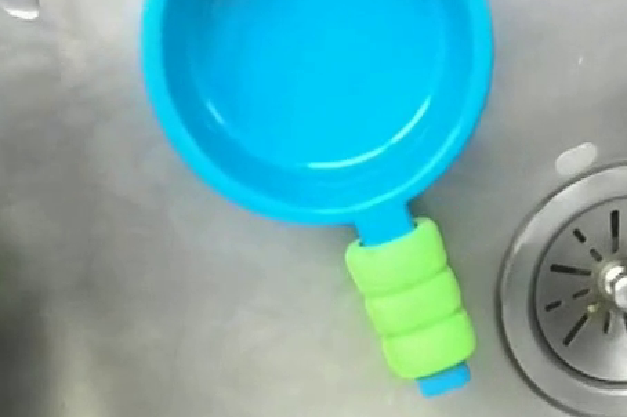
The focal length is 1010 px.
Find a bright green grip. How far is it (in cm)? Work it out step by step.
Position in the image: (405, 278)
Edge pixels: (390, 242), (437, 372)
Apparent size = √((437 - 390)² + (372 - 242)²) = 138 px
True size ≈ 5.2 cm
Depth = focal length · true size / apparent size = 1010 · 5.2 / 138 = 38.1 cm
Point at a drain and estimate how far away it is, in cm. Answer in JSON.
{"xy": [619, 340], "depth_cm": 42.8}
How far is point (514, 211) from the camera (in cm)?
40.6
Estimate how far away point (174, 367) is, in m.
0.420
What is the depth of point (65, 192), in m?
0.390
